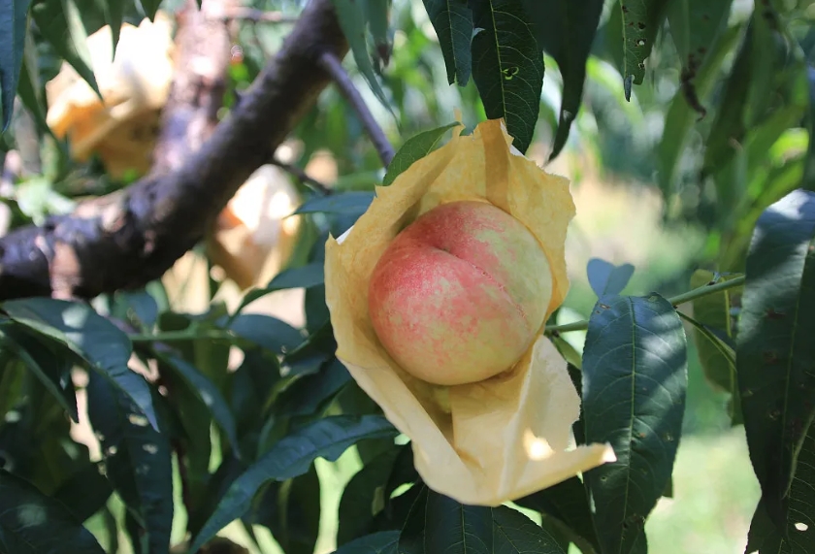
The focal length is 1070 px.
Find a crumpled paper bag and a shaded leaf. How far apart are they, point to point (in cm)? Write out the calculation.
Crumpled paper bag: pixel (503, 406), depth ≈ 41.4 cm
Shaded leaf: pixel (713, 321), depth ≈ 50.9 cm
Offset across the image ≈ 11.2 cm
Depth offset = 50.9 - 41.4 = 9.5 cm
Total distance = sqrt(offset across the image^2 + depth offset^2) = sqrt(11.2^2 + 9.5^2) = 14.7 cm
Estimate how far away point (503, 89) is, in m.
0.43
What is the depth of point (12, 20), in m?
0.42
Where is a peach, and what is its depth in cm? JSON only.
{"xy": [459, 294], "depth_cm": 41.3}
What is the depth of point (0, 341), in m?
0.52
